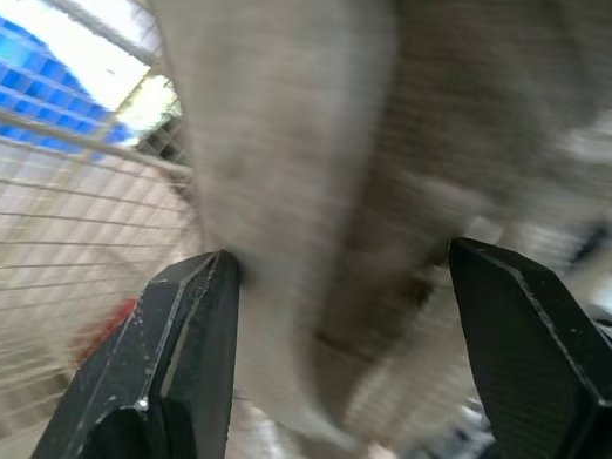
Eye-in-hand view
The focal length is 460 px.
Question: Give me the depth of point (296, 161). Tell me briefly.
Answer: I'd say 7.8 centimeters.

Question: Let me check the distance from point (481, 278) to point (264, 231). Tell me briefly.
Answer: 4.1 centimeters

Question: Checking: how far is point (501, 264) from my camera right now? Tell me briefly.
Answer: That's 8.1 centimeters.

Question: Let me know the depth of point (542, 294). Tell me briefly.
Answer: Somewhere near 7.4 centimeters.

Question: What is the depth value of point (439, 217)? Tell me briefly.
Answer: 9.2 centimeters.

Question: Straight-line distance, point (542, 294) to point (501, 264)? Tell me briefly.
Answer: It's about 0.9 centimeters.

